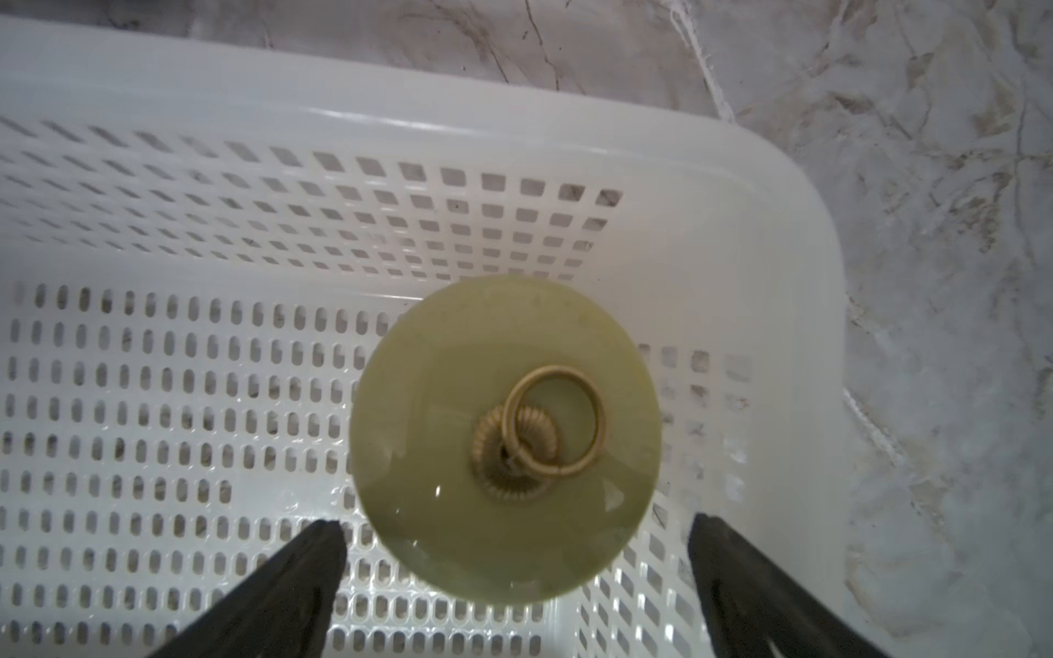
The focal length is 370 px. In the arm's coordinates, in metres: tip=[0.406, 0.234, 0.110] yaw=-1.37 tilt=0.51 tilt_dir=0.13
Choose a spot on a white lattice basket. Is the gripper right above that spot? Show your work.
White lattice basket: at (239, 199)
Going straight down, the gripper lands at: (521, 538)
Gap right in the image ~ -0.087 m
Gap up in the image ~ 0.087 m
Image right, in the arm's axes = (cos(yaw), sin(yaw)) = (cos(-1.37), sin(-1.37)) = (0.199, -0.980)
Image up, in the arm's axes = (-sin(yaw), cos(yaw)) = (0.980, 0.199)
Move = gap right * image right + gap up * image up = -0.087 * (0.199, -0.980) + 0.087 * (0.980, 0.199) = (0.068, 0.103) m
New position = tip + move = (0.406, 0.234) + (0.068, 0.103) = (0.474, 0.337) m
Length of the move = sqrt(0.068**2 + 0.103**2) = 0.123 m
Lined up (within 0.02 m)? 0.123 >= 0.02, so no
